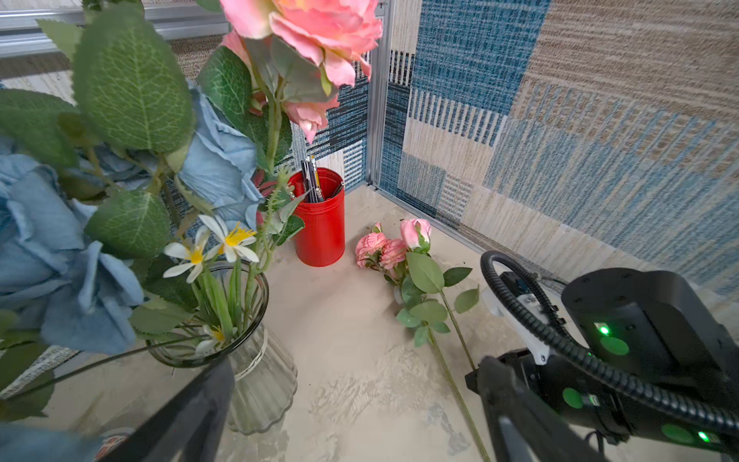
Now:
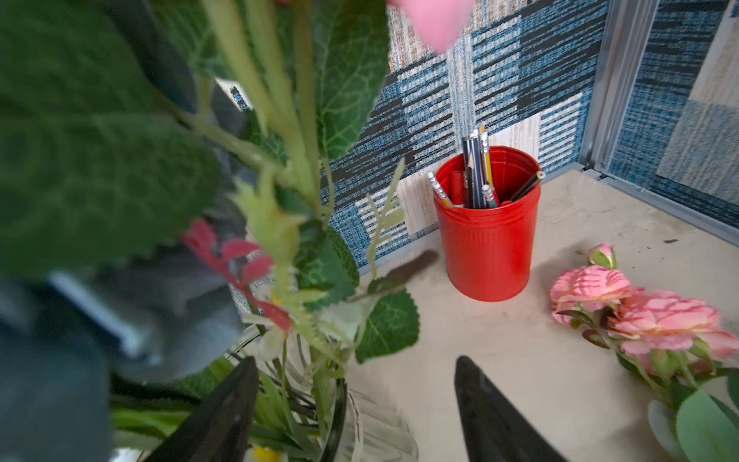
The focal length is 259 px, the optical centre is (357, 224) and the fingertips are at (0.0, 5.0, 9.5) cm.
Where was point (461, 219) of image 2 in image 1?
[305, 210]
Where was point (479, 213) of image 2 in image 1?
[314, 205]
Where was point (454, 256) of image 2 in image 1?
[301, 241]
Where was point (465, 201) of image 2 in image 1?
[306, 198]
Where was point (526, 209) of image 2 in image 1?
[338, 203]
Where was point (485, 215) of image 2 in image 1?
[317, 206]
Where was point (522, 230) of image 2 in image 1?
[337, 217]
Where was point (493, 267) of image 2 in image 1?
[323, 242]
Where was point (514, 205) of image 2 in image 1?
[332, 200]
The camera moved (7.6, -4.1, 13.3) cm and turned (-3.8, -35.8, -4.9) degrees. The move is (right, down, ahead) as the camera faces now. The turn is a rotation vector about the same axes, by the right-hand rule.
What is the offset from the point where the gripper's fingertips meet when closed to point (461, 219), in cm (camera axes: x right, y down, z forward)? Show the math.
Same point in image 1: (305, 210)
Lens distortion: small, but non-square pixels can throw off triangulation
Depth by eye ≈ 27.2 cm
Right of the camera = (x − centre x) × depth ÷ focal length = (461 − 357) × 27.2 ÷ 259 = 10.9 cm
Down from the camera = (y − centre y) × depth ÷ focal length = (219 − 224) × 27.2 ÷ 259 = -0.5 cm
Offset = (right, down, depth) − fingertips = (10.9, -0.5, 27.2) − (0.0, 5.0, 9.5) = (10.9, -5.5, 17.7) cm
If I closed now, would that point be between the fingertips? no
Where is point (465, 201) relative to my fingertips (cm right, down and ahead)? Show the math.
Same point in image 1: (306, 198)
Lens distortion: small, but non-square pixels can throw off triangulation
Depth by eye ≈ 31.4 cm
Right of the camera ≈ 13.2 cm
Down from the camera ≈ -2.6 cm
Offset = (right, down, depth) − fingertips = (13.2, -2.6, 31.4) − (0.0, 5.0, 9.5) = (13.2, -7.6, 21.9) cm
If I closed now, would that point be between the fingertips? no
